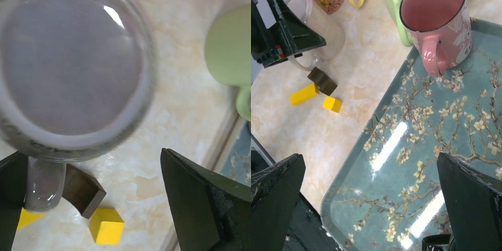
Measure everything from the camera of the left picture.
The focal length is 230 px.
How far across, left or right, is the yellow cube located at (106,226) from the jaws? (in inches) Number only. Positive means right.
0.4
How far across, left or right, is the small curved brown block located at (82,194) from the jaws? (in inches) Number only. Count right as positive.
-0.5
